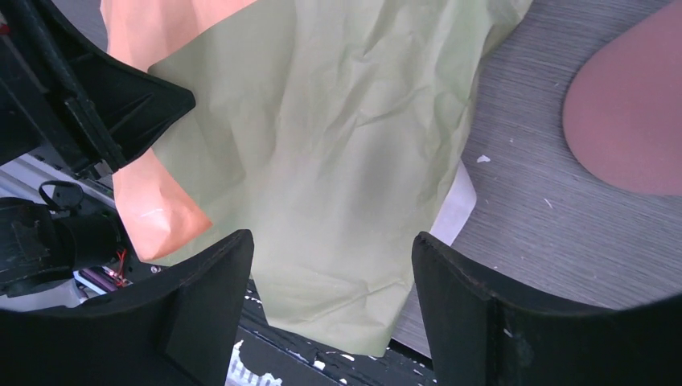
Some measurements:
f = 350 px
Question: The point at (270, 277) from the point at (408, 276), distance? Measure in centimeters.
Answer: 12.7

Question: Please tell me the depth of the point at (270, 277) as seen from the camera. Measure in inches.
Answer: 12.9

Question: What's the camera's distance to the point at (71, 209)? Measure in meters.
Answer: 0.440

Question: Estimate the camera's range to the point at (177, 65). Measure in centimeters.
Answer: 25.3

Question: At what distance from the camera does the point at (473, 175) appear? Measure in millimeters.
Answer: 308

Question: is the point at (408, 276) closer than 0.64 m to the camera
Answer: yes

